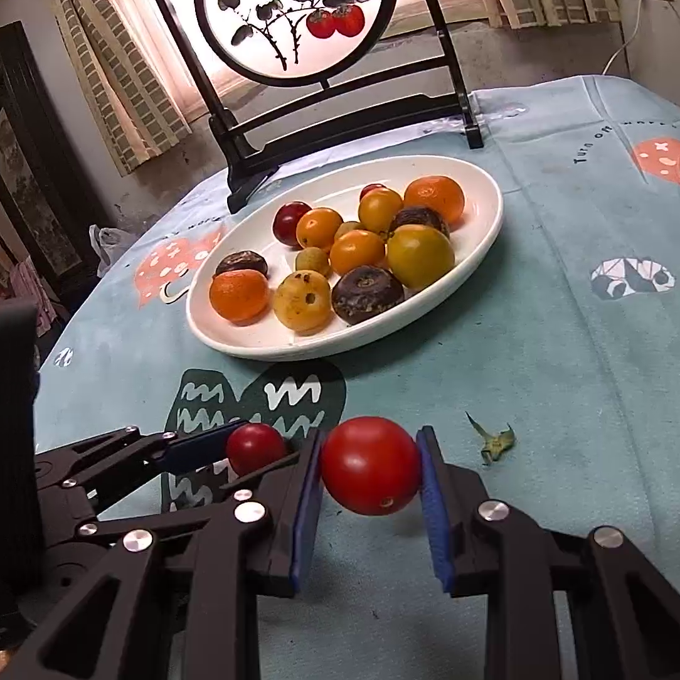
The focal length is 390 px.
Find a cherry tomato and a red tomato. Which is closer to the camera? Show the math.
Cherry tomato: pixel (285, 221), depth ~ 31.5 cm
Red tomato: pixel (369, 459), depth ~ 10.1 cm
Depths: 10.1 < 31.5
Answer: red tomato
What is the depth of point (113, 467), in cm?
13.6
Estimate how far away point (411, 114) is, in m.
0.45
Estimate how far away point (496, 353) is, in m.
0.19
